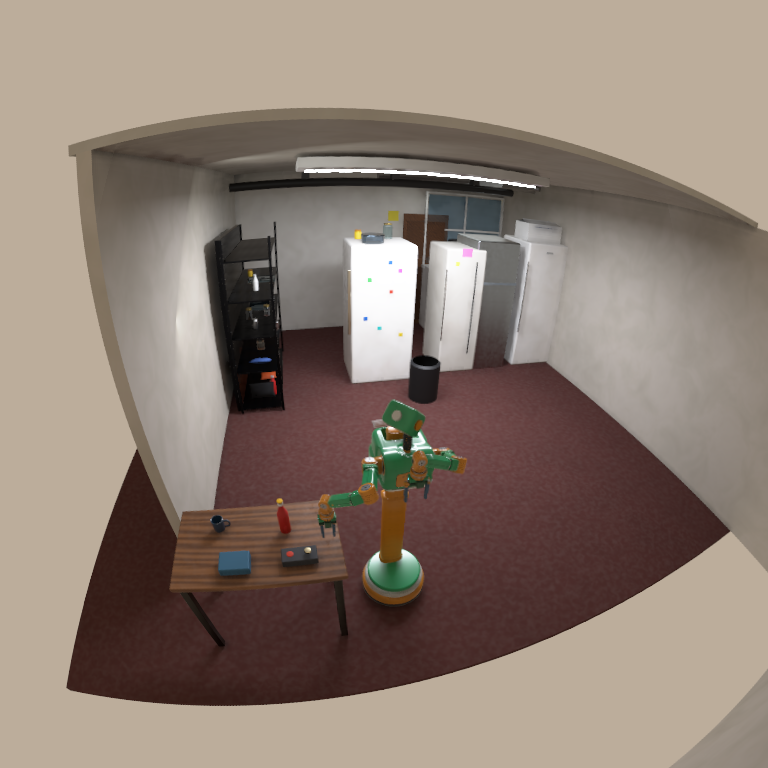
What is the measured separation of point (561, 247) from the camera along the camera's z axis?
15.726 feet

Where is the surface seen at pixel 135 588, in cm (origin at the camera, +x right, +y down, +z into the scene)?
(-182.2, 150.0, 214.3)

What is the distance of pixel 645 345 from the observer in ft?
12.17

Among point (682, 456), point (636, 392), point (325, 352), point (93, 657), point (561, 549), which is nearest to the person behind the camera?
point (93, 657)

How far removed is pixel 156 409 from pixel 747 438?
4.72 meters

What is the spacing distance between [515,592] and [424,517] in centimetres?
97.2

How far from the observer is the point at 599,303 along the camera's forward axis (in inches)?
172.82

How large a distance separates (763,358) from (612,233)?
2419 millimetres

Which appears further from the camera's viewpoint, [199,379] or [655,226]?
[655,226]

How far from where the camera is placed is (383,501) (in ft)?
6.94

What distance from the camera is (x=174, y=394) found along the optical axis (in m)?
2.32

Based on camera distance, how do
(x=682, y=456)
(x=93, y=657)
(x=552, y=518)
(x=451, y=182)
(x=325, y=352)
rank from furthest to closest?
1. (x=325, y=352)
2. (x=451, y=182)
3. (x=682, y=456)
4. (x=552, y=518)
5. (x=93, y=657)

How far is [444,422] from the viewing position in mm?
4220

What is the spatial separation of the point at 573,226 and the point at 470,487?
3850 mm

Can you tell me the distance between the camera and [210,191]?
11.486 feet

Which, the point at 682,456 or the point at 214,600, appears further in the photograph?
the point at 682,456

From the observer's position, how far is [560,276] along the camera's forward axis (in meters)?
5.01

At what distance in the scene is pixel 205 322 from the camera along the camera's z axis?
337.1 cm

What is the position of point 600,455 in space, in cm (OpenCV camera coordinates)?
(234.9, 77.6, 369.1)

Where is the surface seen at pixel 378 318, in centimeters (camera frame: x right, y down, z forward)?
(-6.5, -77.9, 454.9)

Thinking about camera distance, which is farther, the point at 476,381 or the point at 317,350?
the point at 317,350

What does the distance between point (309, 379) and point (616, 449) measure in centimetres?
388.2

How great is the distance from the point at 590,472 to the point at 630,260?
98.32 inches
